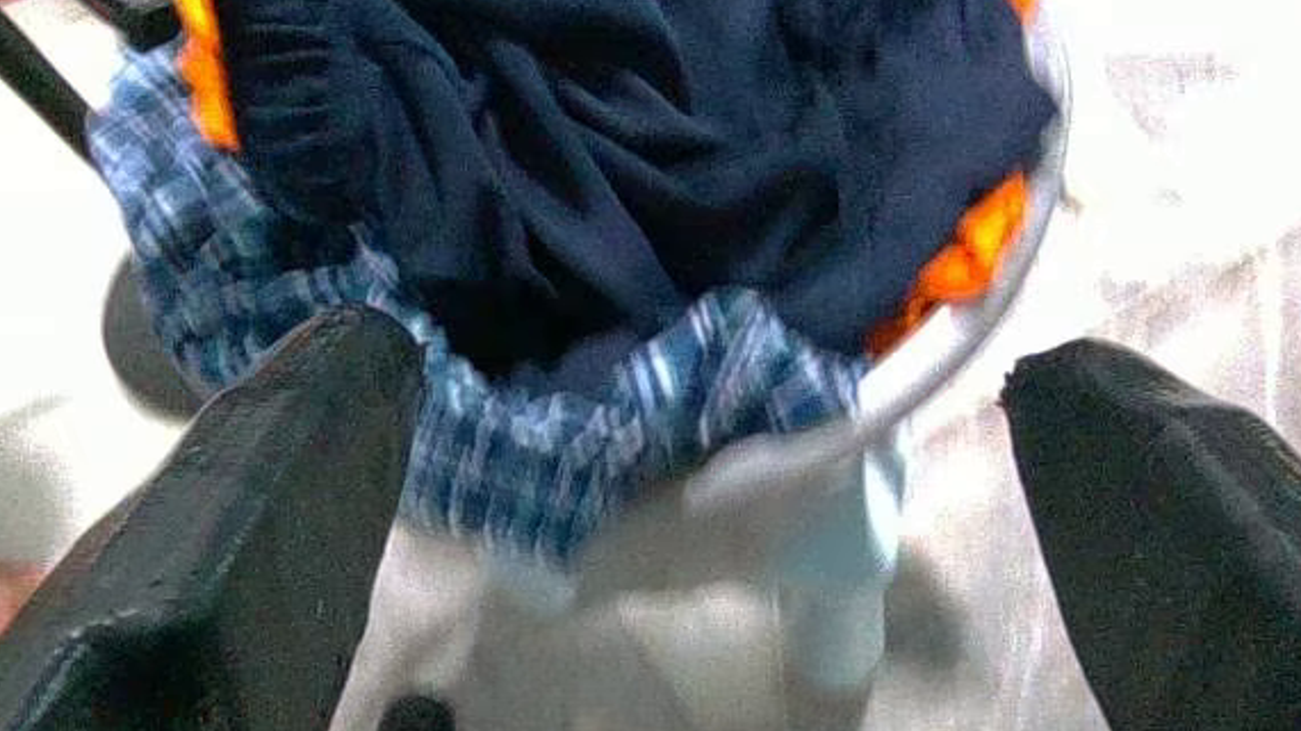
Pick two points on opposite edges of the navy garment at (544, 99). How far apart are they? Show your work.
Actual span ≈ 25.0 cm
Endpoints: (233, 99), (1049, 99)
Span in the image = 1049 − 233 = 816 px
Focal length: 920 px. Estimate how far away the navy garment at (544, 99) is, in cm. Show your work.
Depth = focal length × actual span / span in the image = 920 × 25.0 / 816 = 28.2 cm
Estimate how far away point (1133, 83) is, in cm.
101.2
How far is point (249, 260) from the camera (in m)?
0.294
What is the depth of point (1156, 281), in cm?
90.4
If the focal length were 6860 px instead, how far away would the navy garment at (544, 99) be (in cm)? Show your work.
Depth = focal length × actual span / span in the image = 6860 × 25.0 / 816 = 210.2 cm
